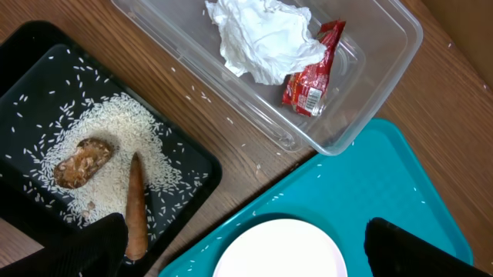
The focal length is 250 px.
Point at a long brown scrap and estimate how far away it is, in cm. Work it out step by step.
Location: (135, 204)
Edge pixels: (136, 260), (137, 154)
Span in pixels = sqrt((137 - 136)^2 + (260 - 154)^2) = 106 px
Real span: about 12.5 cm
Depth = focal length * real span / span in pixels = 250 * 12.5 / 106 = 29.5 cm
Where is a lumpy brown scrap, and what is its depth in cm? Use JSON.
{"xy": [83, 161], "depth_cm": 27.9}
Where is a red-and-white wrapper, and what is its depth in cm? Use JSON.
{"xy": [313, 73], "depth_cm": 33.1}
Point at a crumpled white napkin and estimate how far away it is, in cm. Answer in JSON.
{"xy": [262, 38], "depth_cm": 30.0}
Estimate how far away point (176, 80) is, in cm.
32.5
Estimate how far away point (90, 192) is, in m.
0.301
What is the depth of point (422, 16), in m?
0.399
